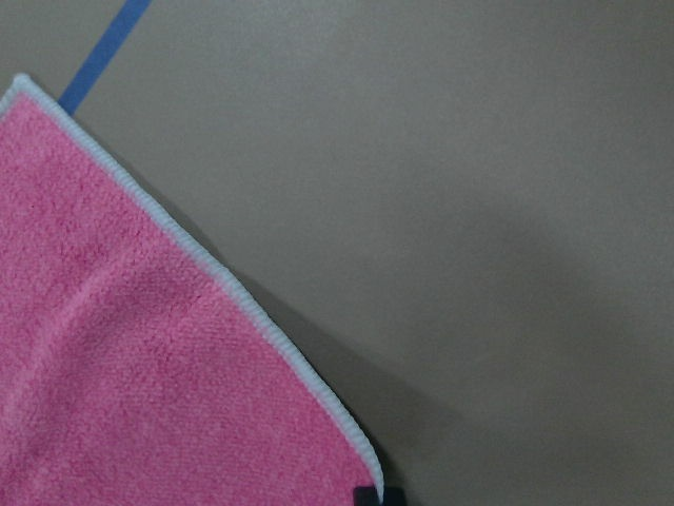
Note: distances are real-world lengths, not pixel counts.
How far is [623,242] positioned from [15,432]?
9.66 inches

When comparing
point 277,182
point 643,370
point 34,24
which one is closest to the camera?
point 643,370

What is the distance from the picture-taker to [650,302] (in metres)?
0.153

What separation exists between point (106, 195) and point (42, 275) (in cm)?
4.4

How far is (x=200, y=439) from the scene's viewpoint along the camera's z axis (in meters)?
0.183

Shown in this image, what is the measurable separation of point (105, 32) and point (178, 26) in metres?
0.034

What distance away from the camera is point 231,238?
0.608 feet

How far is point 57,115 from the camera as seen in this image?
204 mm

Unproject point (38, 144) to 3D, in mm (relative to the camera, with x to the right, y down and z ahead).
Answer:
(-127, -45, 206)

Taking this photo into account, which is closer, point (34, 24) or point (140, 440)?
point (140, 440)

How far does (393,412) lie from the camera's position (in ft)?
0.557

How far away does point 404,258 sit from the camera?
0.171 metres

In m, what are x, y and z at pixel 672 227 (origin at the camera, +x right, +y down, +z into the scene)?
(0.105, -0.008, 0.152)

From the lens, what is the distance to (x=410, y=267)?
6.70 inches

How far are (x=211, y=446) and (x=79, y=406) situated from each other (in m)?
0.059

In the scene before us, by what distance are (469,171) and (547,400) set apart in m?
0.080

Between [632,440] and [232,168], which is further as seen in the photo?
[232,168]

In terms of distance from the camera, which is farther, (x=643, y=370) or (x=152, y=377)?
(x=152, y=377)

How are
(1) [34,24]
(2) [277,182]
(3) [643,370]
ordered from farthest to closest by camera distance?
(1) [34,24]
(2) [277,182]
(3) [643,370]

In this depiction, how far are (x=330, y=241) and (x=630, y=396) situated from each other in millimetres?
110

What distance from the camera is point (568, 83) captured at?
161 mm

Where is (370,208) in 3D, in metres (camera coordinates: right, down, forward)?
(0.012, -0.015, 0.174)

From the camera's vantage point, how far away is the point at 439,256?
168 mm
